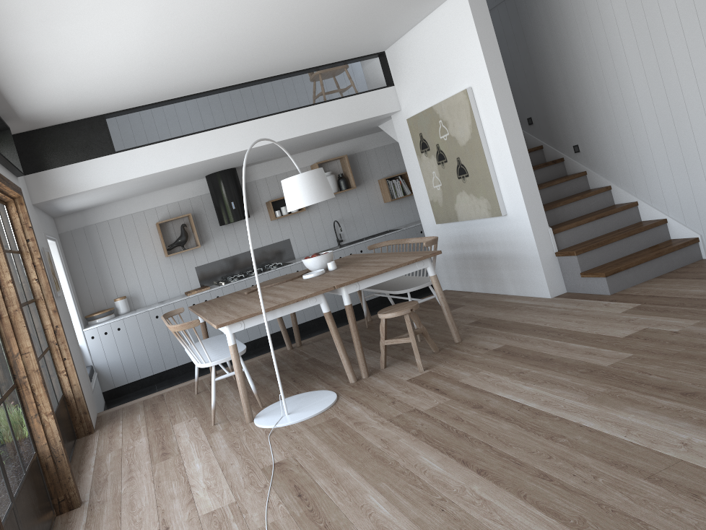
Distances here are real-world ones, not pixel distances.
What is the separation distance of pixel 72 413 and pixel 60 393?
0.27 meters

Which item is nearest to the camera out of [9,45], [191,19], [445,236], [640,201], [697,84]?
[9,45]

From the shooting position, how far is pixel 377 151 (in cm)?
919

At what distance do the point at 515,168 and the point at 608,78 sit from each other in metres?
1.32

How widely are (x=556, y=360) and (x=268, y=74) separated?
164 inches

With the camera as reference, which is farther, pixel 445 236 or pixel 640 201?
pixel 445 236

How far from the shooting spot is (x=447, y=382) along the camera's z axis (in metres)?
4.32

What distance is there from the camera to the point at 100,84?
5.13 meters

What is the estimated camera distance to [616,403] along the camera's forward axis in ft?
10.9

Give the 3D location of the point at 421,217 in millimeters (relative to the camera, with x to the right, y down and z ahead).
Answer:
(812, -563, 7604)

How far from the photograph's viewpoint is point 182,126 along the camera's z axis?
6.48m

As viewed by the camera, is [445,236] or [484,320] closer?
[484,320]

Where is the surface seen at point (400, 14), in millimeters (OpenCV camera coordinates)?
(429, -2304, 5785)

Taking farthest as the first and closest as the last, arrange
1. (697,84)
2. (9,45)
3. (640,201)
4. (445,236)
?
(445,236) > (640,201) > (697,84) > (9,45)

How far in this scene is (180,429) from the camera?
4.93 meters

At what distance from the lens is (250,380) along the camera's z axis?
16.1 feet

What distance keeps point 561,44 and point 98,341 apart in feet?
19.7

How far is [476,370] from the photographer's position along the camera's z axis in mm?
4415

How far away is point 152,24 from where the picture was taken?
4.12 meters

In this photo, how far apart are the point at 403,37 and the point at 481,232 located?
7.29 ft

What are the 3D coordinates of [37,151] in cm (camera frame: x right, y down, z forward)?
(-305, -109, 593)

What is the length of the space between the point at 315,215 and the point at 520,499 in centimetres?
652

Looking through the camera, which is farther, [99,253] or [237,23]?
[99,253]
